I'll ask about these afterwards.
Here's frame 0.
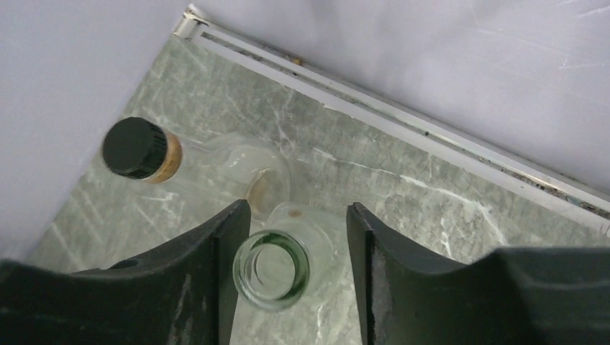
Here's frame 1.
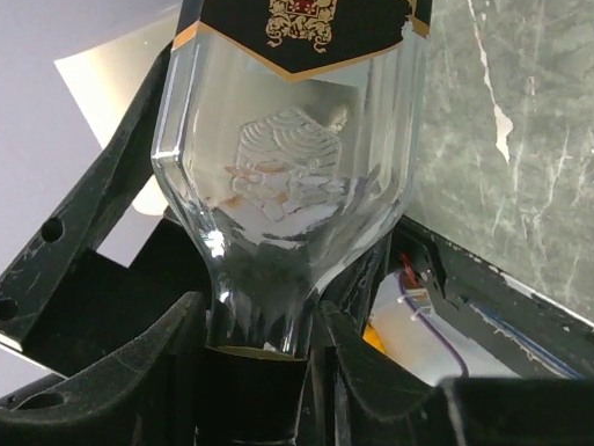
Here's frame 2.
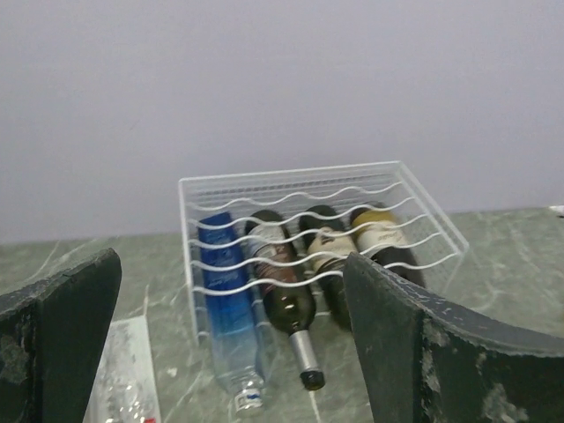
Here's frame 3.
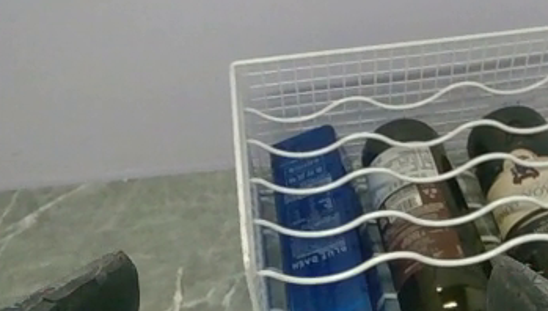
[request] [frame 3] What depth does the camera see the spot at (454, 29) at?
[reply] 58.3 cm.
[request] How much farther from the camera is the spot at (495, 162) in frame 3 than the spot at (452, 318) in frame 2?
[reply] 44.5 cm.
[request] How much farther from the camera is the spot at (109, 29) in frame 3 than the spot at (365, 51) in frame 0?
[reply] 23.6 cm.
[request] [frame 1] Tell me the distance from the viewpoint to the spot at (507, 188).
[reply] 33.9 cm.
